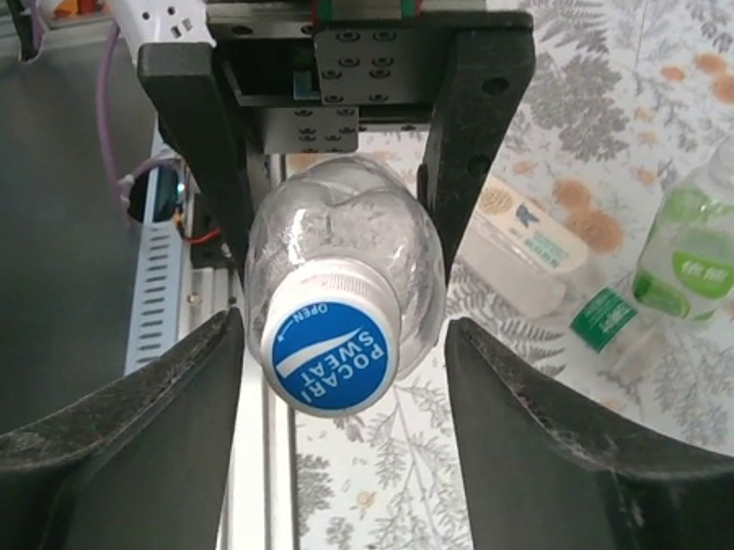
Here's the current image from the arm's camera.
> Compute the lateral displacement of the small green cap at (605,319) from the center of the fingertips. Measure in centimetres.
Right 17.5 centimetres.
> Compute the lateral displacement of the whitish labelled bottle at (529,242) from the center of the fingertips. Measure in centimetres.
Right 12.8 centimetres.
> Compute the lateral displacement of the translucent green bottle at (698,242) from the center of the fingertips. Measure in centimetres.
Right 21.3 centimetres.
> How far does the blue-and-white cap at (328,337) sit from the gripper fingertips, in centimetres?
~1.9 centimetres.
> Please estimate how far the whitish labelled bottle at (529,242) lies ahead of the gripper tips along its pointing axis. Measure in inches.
~8.5 inches.
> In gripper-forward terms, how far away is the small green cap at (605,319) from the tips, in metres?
~0.163 metres.
